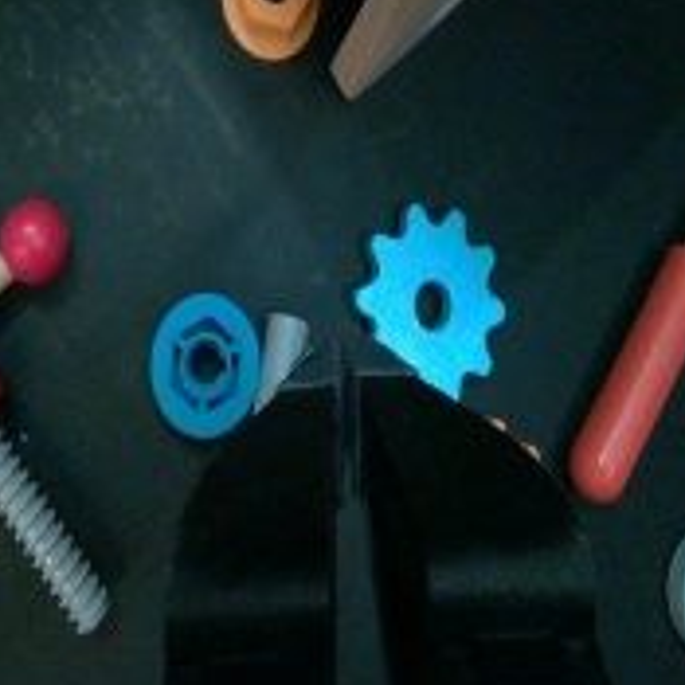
the blue cog at (428, 287) camera range (millimeters) ... 218
the point at (84, 608) depth (millimeters) ... 182
estimated 3D distance, the blue cog at (428, 287) to the point at (41, 29) (millimeters) ... 145
